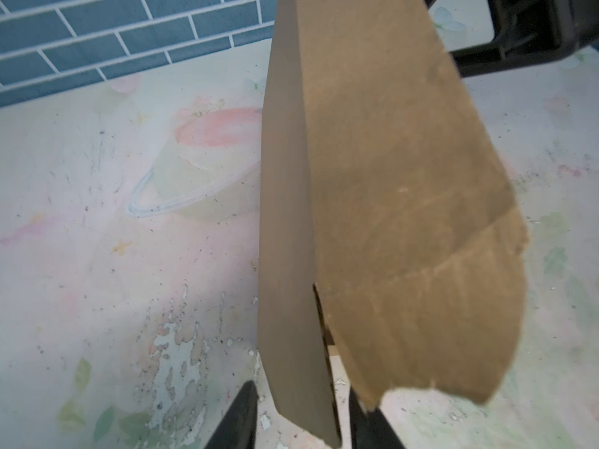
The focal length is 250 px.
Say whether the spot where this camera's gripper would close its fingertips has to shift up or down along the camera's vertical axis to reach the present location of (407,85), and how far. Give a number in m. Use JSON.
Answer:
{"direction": "up", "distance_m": 0.092}

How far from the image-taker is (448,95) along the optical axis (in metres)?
0.06

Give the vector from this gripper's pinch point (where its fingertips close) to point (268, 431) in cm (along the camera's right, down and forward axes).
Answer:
(-2.8, 12.3, 13.3)

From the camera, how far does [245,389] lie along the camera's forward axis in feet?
0.28

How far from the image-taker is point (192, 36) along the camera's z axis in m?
0.51

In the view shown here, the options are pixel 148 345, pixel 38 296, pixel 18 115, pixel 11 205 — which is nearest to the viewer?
pixel 148 345

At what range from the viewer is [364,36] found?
3.41 inches

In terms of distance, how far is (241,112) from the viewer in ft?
1.40

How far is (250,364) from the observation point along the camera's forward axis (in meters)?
0.25

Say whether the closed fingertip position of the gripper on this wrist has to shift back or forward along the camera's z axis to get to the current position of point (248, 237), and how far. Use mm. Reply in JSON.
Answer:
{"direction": "forward", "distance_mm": 230}

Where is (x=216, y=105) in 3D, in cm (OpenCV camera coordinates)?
(-13.8, -18.3, 43.6)

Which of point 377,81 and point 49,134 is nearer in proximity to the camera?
point 377,81

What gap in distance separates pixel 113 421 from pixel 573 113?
2.341 ft

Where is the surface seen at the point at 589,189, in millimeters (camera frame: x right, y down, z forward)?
(386, -43, 339)

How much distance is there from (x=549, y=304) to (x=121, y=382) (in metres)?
0.47

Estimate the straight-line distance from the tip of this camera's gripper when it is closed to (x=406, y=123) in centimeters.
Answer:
8.9

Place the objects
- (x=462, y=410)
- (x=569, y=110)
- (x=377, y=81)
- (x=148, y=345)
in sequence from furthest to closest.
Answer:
(x=569, y=110) → (x=148, y=345) → (x=462, y=410) → (x=377, y=81)

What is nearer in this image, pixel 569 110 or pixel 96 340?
pixel 96 340

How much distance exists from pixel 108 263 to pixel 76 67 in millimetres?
393

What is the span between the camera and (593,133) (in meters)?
0.38

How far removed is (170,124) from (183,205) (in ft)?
0.51

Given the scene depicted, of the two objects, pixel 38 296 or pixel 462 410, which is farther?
pixel 38 296

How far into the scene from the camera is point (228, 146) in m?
0.39

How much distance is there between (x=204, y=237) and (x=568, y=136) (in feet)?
1.77

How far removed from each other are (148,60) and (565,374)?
0.76 meters

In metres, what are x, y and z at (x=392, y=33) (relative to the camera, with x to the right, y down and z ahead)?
(0.028, -0.054, 0.081)

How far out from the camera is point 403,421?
223 mm
